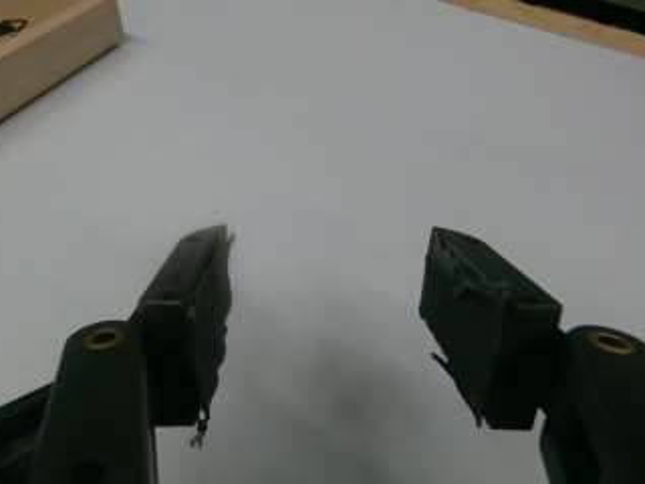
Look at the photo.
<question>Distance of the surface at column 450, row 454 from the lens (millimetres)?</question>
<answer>141 mm</answer>
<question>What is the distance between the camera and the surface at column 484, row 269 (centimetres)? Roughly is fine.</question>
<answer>8 cm</answer>
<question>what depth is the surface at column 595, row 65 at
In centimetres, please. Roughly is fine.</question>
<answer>31 cm</answer>
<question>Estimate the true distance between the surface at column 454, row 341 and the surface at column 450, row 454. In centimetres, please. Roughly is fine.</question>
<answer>7 cm</answer>
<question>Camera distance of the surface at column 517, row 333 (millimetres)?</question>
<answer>74 mm</answer>
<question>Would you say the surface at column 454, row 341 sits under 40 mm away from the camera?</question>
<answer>no</answer>
